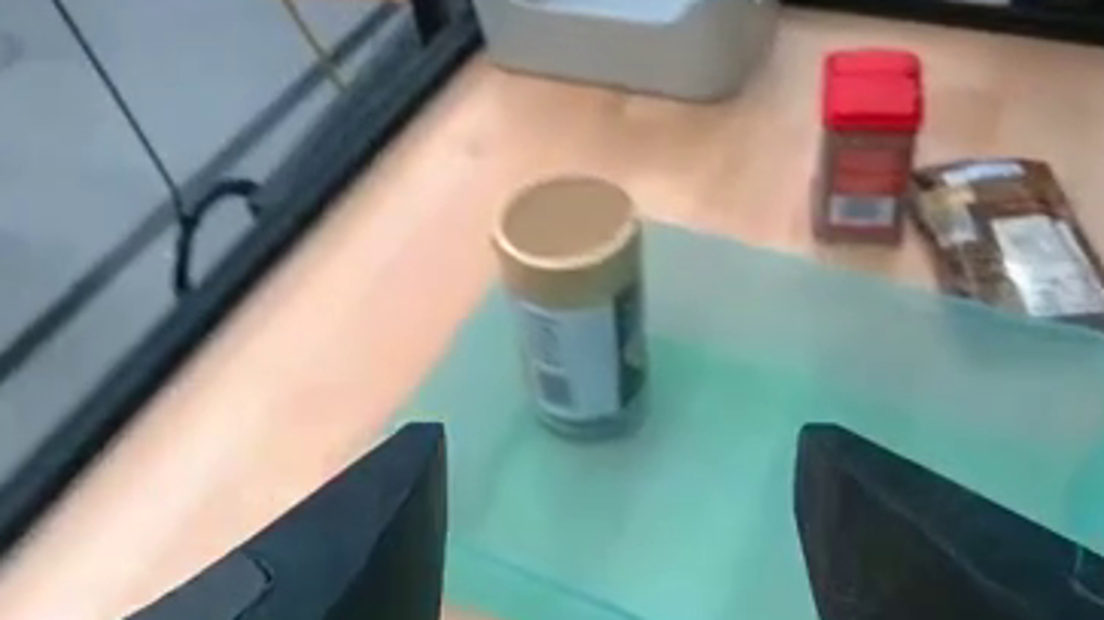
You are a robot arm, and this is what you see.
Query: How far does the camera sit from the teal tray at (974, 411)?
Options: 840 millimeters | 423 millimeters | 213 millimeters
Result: 423 millimeters
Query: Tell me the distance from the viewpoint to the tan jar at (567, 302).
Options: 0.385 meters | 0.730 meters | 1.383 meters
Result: 0.385 meters
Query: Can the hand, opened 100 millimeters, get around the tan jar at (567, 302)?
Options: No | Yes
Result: Yes
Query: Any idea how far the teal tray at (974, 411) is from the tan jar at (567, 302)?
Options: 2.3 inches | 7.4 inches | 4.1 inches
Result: 7.4 inches
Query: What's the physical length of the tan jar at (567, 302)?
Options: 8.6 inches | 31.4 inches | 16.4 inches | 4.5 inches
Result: 4.5 inches
